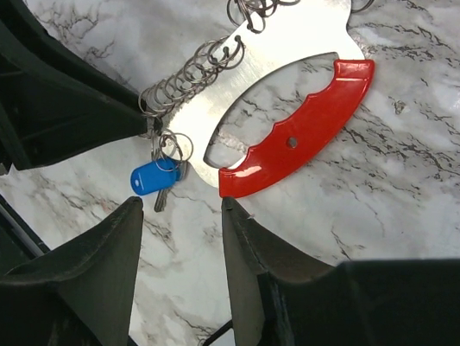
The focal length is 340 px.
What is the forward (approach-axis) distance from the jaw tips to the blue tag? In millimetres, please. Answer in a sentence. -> For the fingertips to be even with the blue tag, the arm must advance 71 mm.
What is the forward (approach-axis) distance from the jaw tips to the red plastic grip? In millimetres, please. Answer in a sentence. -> For the fingertips to be even with the red plastic grip, the arm must advance 55 mm.
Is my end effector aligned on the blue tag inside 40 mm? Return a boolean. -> False
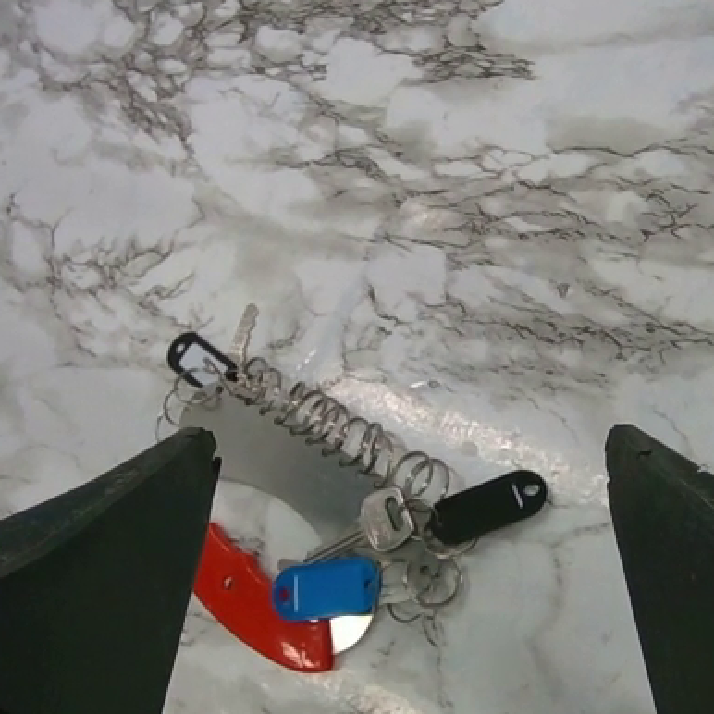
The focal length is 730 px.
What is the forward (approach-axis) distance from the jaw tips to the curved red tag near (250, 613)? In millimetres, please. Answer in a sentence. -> For the fingertips to be even with the curved red tag near (250, 613), the arm must advance 32 mm.
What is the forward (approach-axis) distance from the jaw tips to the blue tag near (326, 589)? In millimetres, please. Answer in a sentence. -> For the fingertips to be even with the blue tag near (326, 589), the arm must advance 34 mm.
